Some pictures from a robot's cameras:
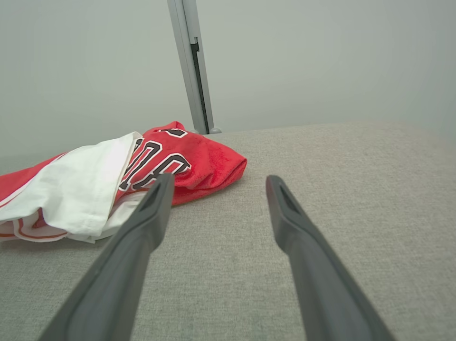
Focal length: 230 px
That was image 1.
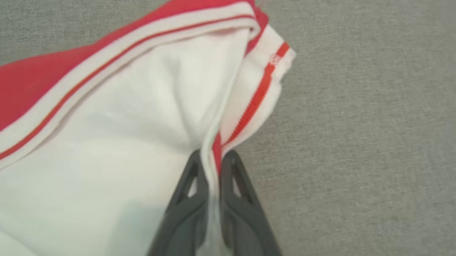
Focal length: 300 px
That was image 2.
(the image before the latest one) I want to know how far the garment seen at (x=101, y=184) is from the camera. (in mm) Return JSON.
{"estimate_mm": 218}

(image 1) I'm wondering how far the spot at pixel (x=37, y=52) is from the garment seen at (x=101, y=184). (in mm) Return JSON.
{"estimate_mm": 678}

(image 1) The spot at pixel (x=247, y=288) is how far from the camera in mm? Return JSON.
{"estimate_mm": 184}

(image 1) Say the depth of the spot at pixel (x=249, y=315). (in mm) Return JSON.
{"estimate_mm": 169}

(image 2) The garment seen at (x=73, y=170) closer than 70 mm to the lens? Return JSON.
{"estimate": false}

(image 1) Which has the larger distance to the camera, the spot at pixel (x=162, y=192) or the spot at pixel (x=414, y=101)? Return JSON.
{"estimate": "spot at pixel (x=414, y=101)"}

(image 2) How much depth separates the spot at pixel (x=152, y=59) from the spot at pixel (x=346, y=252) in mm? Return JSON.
{"estimate_mm": 27}

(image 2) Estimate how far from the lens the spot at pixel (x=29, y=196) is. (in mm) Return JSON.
{"estimate_mm": 134}

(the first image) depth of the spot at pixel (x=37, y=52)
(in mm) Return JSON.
{"estimate_mm": 622}

